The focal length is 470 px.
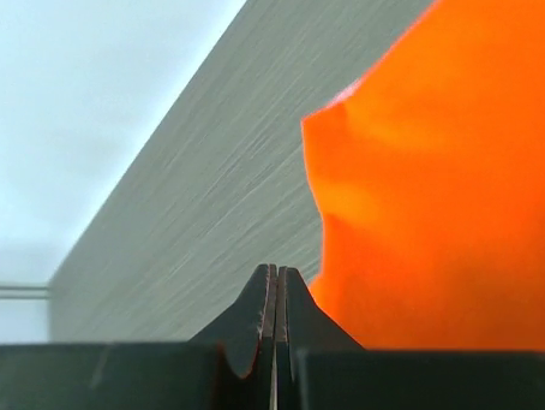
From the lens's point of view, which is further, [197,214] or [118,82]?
[118,82]

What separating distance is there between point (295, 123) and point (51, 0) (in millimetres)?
281

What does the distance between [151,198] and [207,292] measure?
0.647 ft

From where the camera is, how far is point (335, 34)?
38.4 centimetres

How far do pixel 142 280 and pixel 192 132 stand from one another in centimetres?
21.2

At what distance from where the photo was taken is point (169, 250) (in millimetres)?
573

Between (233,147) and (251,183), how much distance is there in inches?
2.11

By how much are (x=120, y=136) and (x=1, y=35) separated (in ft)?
0.653

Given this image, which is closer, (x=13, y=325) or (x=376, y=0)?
(x=376, y=0)

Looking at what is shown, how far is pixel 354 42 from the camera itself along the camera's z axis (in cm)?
36.5

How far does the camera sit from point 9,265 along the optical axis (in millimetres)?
939

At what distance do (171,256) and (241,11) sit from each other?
289mm

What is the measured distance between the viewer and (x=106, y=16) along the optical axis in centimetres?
50.2

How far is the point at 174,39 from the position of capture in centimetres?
54.4

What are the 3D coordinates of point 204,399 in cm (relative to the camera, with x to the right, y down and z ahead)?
(-0.6, 1.6, 3.8)

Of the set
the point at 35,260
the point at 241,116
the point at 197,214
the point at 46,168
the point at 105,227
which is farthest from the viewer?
the point at 35,260

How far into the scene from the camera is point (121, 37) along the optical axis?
1.736 feet

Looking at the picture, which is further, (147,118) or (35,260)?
(35,260)

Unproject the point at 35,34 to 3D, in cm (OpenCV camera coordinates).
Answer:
(-24.9, -17.9, 50.3)

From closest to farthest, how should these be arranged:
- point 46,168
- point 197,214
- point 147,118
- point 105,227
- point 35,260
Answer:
point 197,214 → point 147,118 → point 46,168 → point 105,227 → point 35,260

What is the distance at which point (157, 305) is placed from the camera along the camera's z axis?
0.581 m

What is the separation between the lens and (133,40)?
533 mm

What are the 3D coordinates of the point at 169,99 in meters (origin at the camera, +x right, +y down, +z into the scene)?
(-0.134, -0.137, 0.621)
